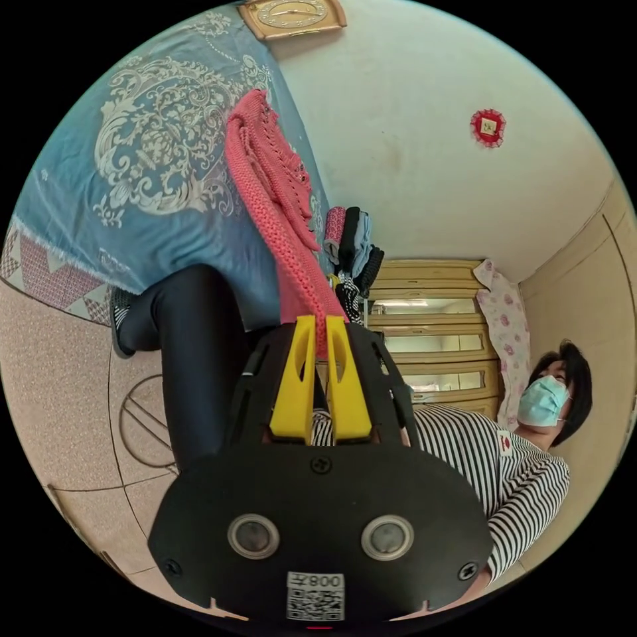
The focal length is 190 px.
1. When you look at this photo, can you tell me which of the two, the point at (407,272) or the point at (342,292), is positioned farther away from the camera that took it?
The point at (407,272)
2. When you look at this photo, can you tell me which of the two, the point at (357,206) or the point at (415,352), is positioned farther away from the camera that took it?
The point at (415,352)
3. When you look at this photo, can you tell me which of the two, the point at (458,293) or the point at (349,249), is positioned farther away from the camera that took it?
The point at (458,293)
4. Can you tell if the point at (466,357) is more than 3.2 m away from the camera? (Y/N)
N
